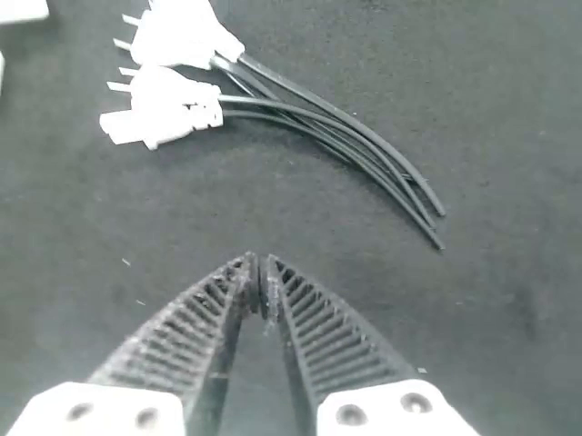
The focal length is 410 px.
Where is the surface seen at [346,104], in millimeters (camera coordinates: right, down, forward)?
(32, -58, 221)

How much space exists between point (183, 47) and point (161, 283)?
0.110m

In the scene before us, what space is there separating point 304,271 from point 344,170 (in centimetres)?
5.6

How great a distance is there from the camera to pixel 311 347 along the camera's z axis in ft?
0.304

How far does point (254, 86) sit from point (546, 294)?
0.177 meters

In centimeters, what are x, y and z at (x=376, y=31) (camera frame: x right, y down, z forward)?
(5.1, -10.3, 23.6)

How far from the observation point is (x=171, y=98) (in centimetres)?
19.3

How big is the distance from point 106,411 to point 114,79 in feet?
0.582

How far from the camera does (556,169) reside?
0.227 meters

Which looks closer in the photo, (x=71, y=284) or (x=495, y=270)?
(x=71, y=284)

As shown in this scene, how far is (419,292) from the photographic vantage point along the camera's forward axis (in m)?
0.198

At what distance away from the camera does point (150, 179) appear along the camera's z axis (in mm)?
196

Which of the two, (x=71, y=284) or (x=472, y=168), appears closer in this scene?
(x=71, y=284)

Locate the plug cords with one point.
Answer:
[364,154]

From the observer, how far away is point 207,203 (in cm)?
19.7

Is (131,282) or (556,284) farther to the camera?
(556,284)

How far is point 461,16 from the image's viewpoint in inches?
9.70

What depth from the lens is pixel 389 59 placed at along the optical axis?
9.12 inches
